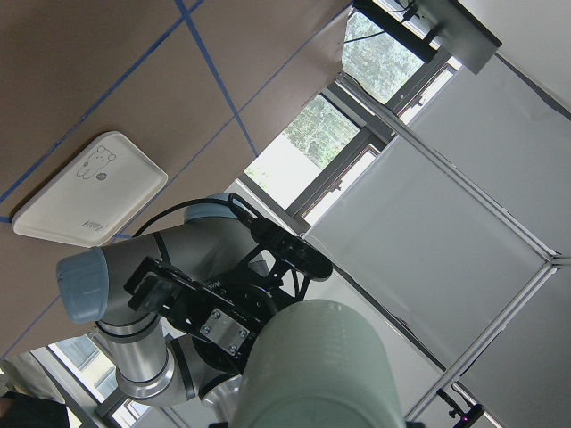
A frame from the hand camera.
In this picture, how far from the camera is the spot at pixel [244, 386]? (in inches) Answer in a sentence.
In this image, the depth of the spot at pixel [244, 386] is roughly 6.0 in.

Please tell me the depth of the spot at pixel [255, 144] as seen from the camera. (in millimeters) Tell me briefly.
The spot at pixel [255, 144] sits 1257 mm from the camera.

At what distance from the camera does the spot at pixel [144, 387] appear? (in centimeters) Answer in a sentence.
The spot at pixel [144, 387] lies at roughly 61.9 cm from the camera.

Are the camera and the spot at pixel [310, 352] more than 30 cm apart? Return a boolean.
false

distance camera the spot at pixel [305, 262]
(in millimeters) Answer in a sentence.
The spot at pixel [305, 262] appears at a camera distance of 368 mm.

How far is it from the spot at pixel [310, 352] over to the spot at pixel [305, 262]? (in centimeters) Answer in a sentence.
The actual distance between the spot at pixel [310, 352] and the spot at pixel [305, 262] is close to 22.1 cm.

